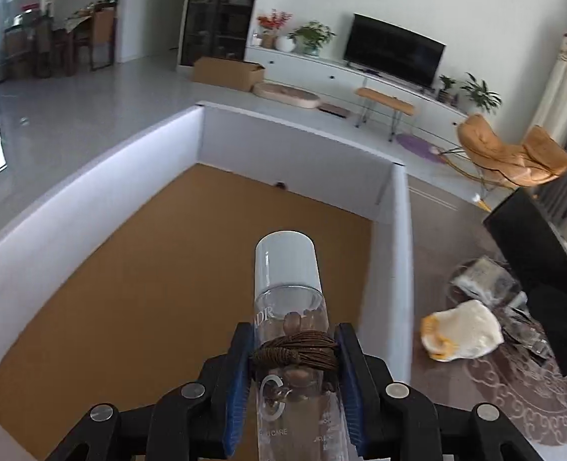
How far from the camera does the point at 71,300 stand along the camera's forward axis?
247mm

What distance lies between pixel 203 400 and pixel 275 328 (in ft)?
0.136

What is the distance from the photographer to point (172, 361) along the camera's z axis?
231 mm

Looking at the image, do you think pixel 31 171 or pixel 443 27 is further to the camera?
pixel 443 27

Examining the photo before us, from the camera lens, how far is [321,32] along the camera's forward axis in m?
2.492

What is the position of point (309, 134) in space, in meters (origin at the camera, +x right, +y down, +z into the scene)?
(0.033, -0.128, 0.395)

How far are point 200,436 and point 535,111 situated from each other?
3.447m

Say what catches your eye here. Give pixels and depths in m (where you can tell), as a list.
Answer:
- clear cylindrical bottle [299,387]
- container [400,226]: 0.276 m
- knitted cream mitt [461,330]: 0.278 m

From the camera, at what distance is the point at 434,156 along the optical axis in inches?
81.86

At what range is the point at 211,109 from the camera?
1.356 feet

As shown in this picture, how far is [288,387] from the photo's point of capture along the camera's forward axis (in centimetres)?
8.9

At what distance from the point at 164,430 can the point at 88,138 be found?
2.191 meters

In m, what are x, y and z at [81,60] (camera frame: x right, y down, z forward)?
(-2.631, -2.275, 2.946)

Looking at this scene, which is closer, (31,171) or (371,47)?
(31,171)

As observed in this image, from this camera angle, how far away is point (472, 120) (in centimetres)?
185.6

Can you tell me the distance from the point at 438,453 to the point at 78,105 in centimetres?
306.0

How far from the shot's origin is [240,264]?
333 mm

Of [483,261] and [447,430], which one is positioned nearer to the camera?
[447,430]
